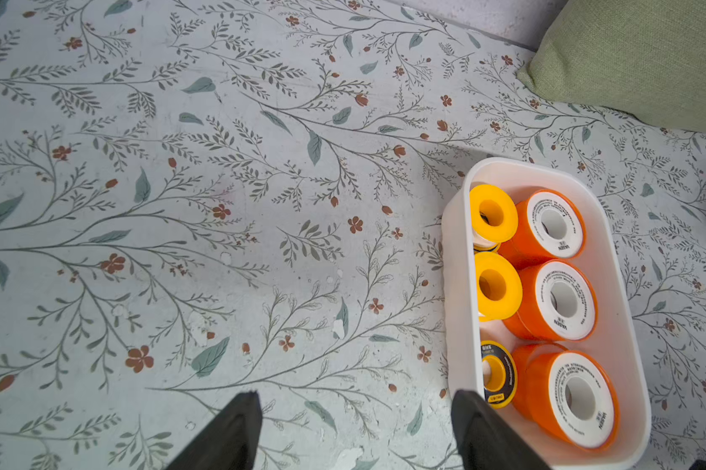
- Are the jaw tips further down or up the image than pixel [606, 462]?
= up
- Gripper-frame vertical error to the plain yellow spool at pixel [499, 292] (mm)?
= 67 down
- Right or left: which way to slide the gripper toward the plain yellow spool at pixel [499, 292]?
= right
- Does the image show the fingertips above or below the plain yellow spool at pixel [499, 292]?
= below
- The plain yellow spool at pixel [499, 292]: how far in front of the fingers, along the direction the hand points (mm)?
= 155
